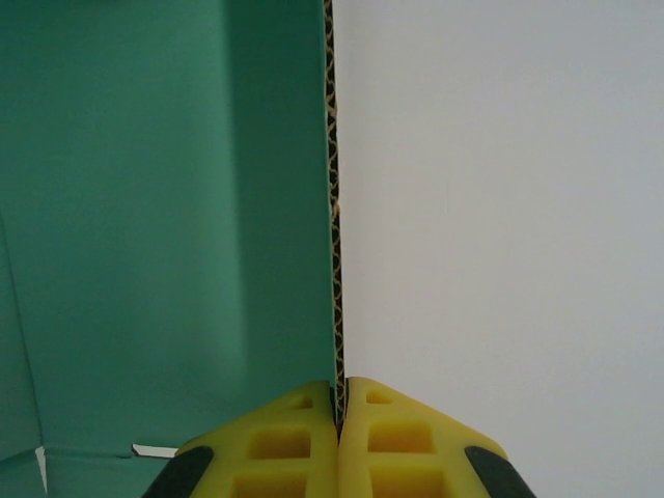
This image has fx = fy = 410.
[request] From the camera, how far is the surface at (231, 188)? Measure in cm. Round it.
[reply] 11 centimeters
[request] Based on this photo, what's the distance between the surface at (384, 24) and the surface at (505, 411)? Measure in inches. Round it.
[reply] 18 inches
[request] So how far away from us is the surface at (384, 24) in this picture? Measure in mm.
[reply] 433 millimeters
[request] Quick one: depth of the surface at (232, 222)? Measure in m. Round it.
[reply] 0.11 meters
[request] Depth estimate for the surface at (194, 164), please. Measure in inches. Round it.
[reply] 4 inches
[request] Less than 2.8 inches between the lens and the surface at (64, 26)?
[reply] no
